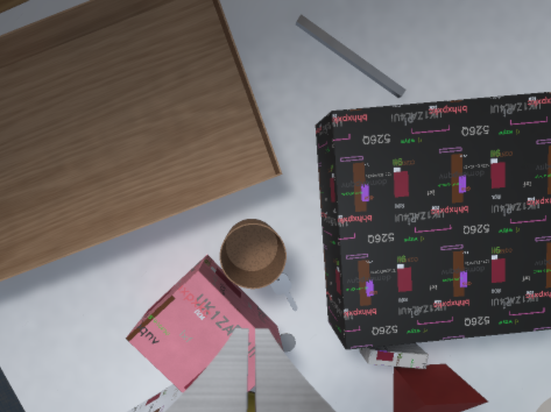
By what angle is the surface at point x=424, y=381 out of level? 90 degrees
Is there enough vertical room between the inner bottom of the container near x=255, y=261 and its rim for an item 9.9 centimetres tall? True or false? False
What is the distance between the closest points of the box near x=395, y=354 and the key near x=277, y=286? 9.2 centimetres
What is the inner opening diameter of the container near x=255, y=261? 6.6 centimetres
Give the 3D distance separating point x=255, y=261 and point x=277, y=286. 4.4 centimetres
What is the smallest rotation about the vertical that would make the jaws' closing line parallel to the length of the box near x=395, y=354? 6 degrees
